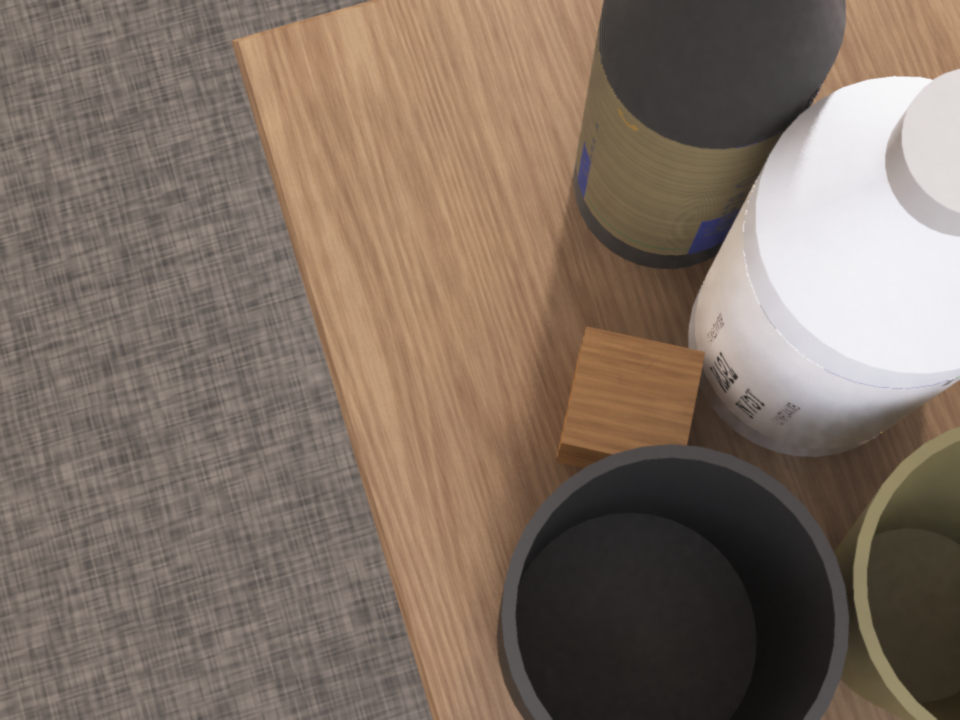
which farther the spot at (567, 143) or the spot at (833, 60): the spot at (567, 143)
the spot at (608, 238) ↔ the cube @ (628, 396) distance: 2.2 inches
the spot at (827, 307) to the spot at (833, 60) dist: 2.3 inches
